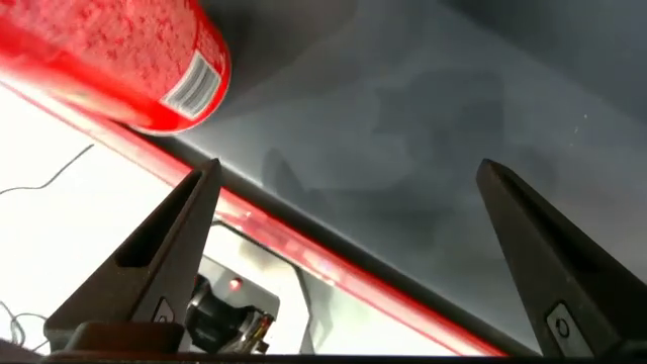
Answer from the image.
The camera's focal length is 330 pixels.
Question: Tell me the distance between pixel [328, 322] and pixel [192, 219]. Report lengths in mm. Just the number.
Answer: 1079

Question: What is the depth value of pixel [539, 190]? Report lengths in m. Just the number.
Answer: 0.171

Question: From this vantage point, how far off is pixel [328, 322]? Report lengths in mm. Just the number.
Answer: 1076

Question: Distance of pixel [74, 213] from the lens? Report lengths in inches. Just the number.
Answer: 45.7

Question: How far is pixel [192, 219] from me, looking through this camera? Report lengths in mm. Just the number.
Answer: 96

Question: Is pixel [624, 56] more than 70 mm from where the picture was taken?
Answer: Yes

